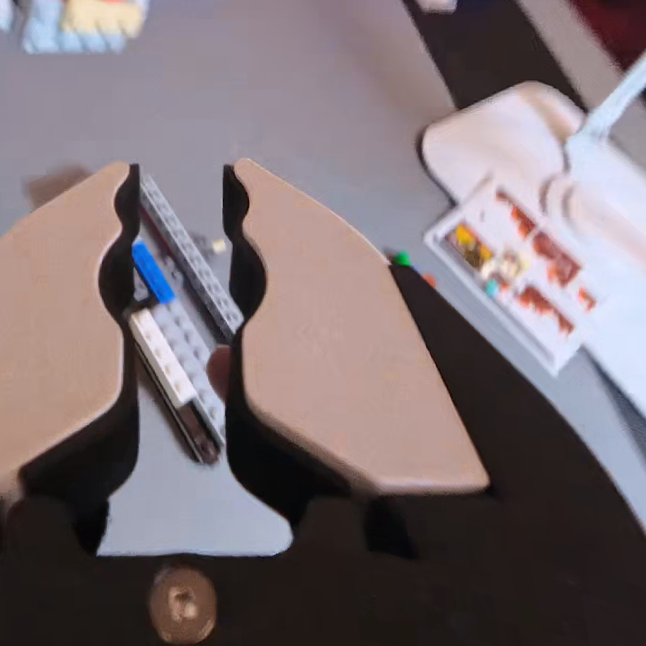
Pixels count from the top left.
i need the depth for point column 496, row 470 8 cm
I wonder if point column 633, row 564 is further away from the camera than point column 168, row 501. No
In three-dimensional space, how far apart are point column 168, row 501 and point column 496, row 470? 19 cm
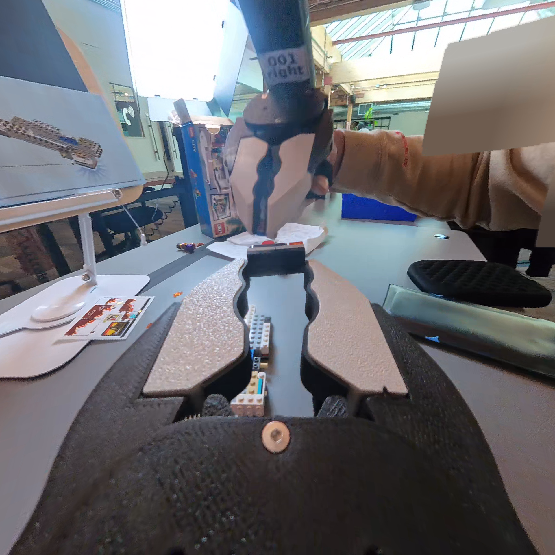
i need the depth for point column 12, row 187 24 cm
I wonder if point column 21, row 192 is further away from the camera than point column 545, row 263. No
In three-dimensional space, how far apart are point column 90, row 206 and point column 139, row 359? 34 cm
